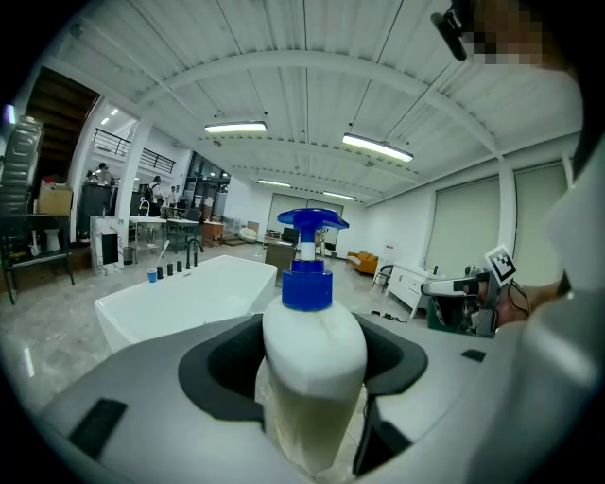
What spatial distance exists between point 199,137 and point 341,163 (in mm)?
3670

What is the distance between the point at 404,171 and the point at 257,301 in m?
3.73

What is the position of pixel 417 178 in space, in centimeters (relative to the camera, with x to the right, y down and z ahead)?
(261.6, -153.8, 267.3)

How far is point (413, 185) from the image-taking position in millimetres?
2946

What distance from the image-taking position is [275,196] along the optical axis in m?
5.35

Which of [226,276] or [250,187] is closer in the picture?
[226,276]

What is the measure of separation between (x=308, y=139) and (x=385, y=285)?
3877 mm

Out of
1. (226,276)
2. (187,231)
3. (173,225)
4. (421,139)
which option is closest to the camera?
(226,276)

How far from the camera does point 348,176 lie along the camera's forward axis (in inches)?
155.21

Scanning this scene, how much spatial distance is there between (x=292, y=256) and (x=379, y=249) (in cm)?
343.1

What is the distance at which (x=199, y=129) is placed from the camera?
7.517 ft

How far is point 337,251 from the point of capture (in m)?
5.63

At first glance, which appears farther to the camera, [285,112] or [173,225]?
[173,225]

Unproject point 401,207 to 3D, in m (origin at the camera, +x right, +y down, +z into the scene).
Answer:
(2.780, -1.055, 3.641)

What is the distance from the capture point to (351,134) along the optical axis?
1.77 m

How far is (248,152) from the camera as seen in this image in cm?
342.2

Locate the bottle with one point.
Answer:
(312, 354)

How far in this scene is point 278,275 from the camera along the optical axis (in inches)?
94.71
